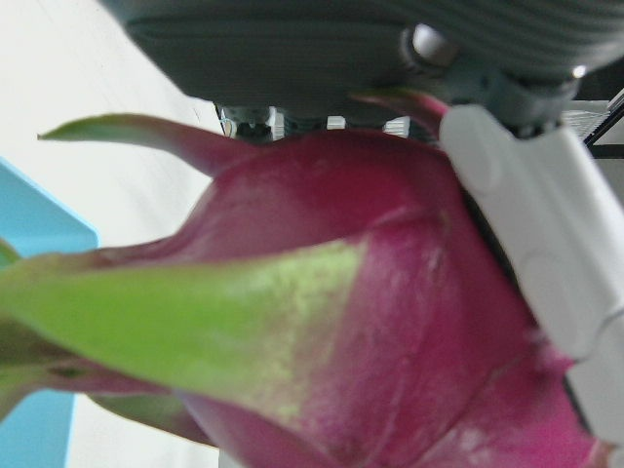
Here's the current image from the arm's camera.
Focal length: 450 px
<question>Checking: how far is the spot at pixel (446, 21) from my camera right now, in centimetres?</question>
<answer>7.4 cm</answer>
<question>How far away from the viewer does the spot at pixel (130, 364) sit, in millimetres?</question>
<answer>81 mm</answer>
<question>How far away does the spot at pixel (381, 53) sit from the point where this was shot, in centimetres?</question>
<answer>8.9 cm</answer>
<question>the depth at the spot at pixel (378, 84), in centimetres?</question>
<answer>9.9 cm</answer>
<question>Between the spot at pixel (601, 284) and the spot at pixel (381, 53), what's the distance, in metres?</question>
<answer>0.057 m</answer>
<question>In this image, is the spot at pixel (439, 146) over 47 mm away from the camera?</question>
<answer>yes</answer>
